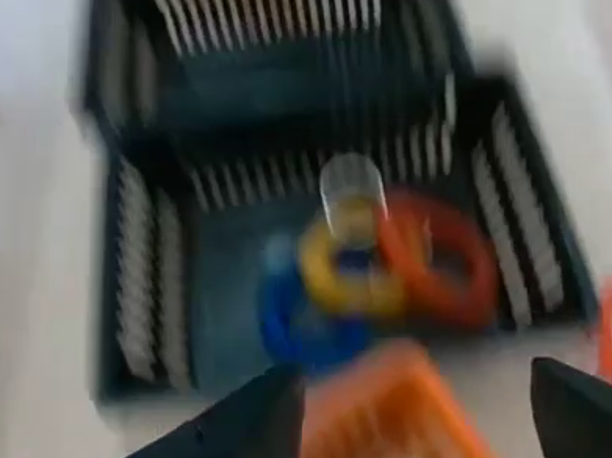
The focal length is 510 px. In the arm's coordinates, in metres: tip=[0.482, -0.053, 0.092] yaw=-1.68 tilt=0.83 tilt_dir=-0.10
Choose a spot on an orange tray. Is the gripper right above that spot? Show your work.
Orange tray: pixel (384, 413)
Where the gripper would land: (406, 420)
Offset right in the image ≈ -0.006 m
Offset up in the image ≈ 0.002 m
Image right, in the arm's axes = (cos(yaw), sin(yaw)) = (cos(-1.68), sin(-1.68)) = (-0.109, -0.994)
Image up, in the arm's axes = (-sin(yaw), cos(yaw)) = (0.994, -0.109)
Move = offset right · image right + offset up · image up = -0.006 · (-0.109, -0.994) + 0.002 · (0.994, -0.109) = (0.003, 0.006) m
Goal = tip + move = (0.482, -0.053) + (0.003, 0.006) = (0.485, -0.047) m
Distance to move = √(0.003² + 0.006²) = 0.007 m
Lined up (within 0.02 m)? 0.007 < 0.02, so yes
